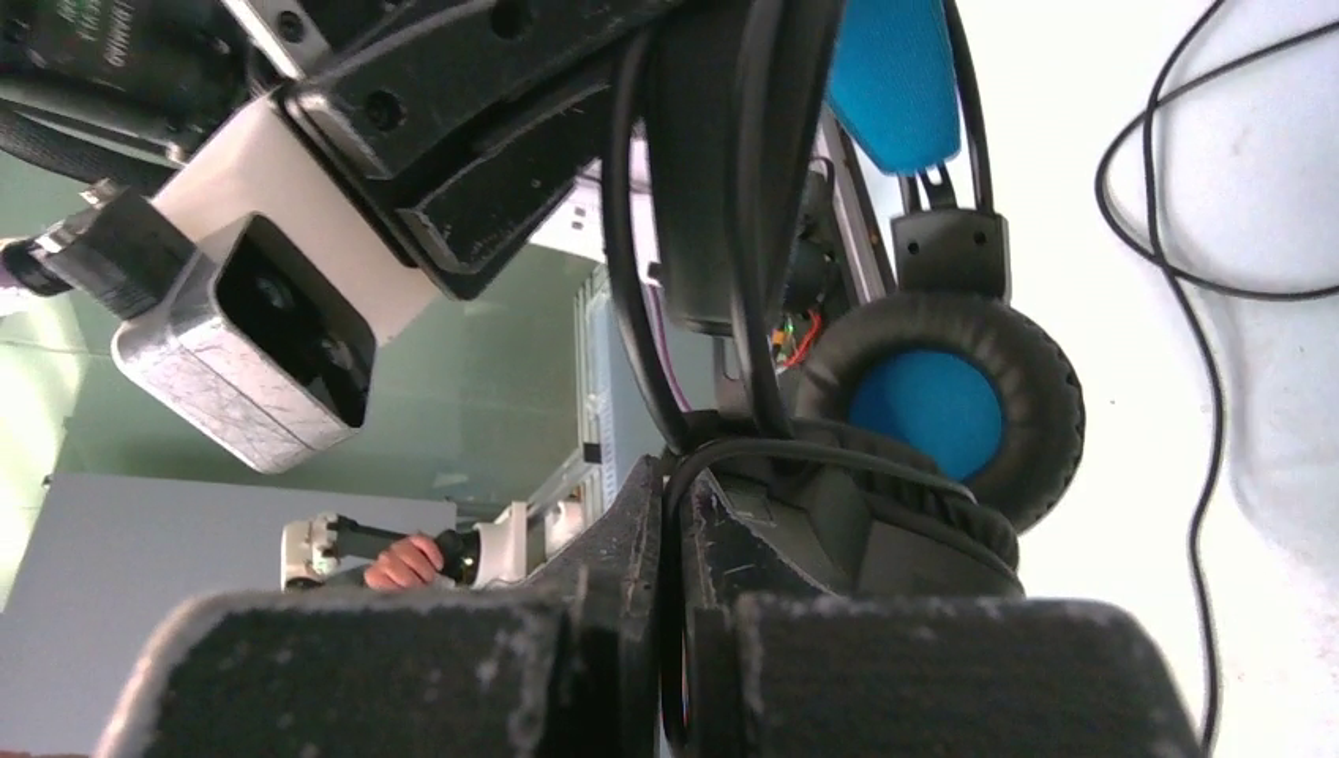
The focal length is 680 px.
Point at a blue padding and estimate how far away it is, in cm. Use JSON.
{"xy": [927, 401], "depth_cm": 24.3}
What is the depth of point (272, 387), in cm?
13.0
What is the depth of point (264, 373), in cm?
12.8
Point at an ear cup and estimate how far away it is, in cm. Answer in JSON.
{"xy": [968, 520], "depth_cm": 16.4}
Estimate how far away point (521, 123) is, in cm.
15.1
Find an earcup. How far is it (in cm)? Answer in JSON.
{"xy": [922, 351], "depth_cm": 24.5}
